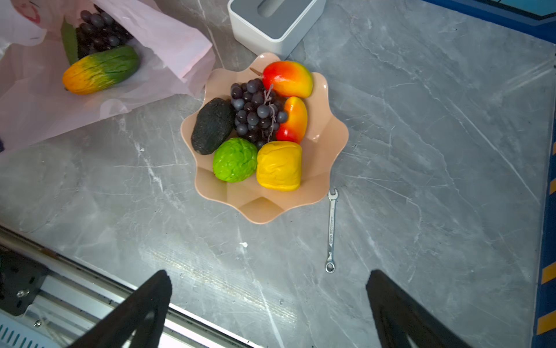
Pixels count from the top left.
| claw tip to the peach plate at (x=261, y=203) distance (centimetres) | 21.3 |
| claw tip to the yellow fruit at (x=279, y=157) distance (centimetres) | 19.3 |
| claw tip to the plastic bag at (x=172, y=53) distance (centimetres) | 26.4 |
| claw tip to the lime-green fruit at (x=234, y=163) distance (centimetres) | 20.3 |
